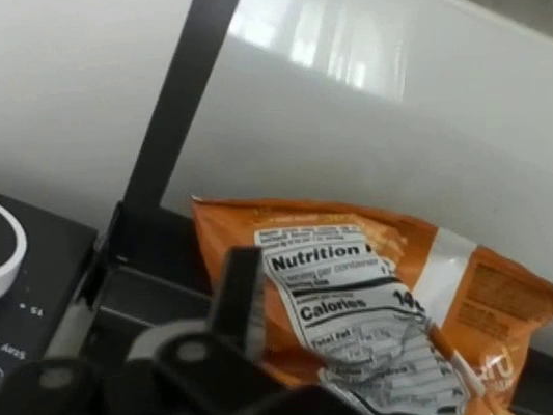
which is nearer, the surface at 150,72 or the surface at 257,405 surface at 257,405
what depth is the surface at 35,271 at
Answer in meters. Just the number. 0.257
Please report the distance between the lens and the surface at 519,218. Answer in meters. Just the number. 0.261
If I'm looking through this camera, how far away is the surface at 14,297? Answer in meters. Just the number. 0.245
